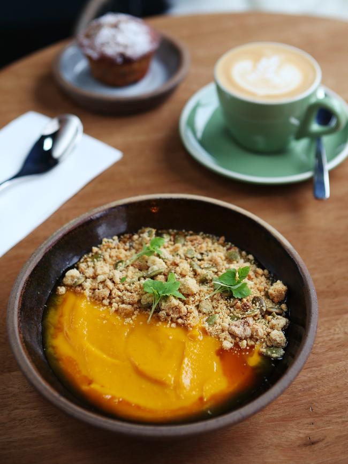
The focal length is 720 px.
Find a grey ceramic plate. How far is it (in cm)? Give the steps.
Pixel: (128, 95)
Endpoints: (58, 84), (186, 73)
Size in pixels = sqrt((186 - 58)^2 + (84 - 73)^2) = 128 px
Real size: about 11.6 cm
Distance = focal length * real size / size in pixels = 720 * 11.6 / 128 = 65.2 cm
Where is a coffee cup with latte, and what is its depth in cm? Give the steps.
Pixel: (272, 95)
Endpoints: (215, 65), (337, 129)
Size in pixels = sqrt((337 - 215)^2 + (129 - 65)^2) = 138 px
Real size: about 10.9 cm
Distance = focal length * real size / size in pixels = 720 * 10.9 / 138 = 56.9 cm
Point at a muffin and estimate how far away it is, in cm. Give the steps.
Pixel: (118, 48)
Endpoints: (77, 42), (153, 52)
Size in pixels = sqrt((153 - 77)^2 + (52 - 42)^2) = 77 px
Real size: about 6.8 cm
Distance = focal length * real size / size in pixels = 720 * 6.8 / 77 = 63.6 cm
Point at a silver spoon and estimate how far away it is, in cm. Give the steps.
Pixel: (322, 159)
Endpoints: (319, 199), (323, 108)
Size in pixels = sqrt((323 - 319)^2 + (199 - 108)^2) = 91 px
Real size: about 6.9 cm
Distance = focal length * real size / size in pixels = 720 * 6.9 / 91 = 54.6 cm
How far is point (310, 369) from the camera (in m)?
0.449
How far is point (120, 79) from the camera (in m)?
0.648
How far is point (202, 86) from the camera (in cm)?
65.0
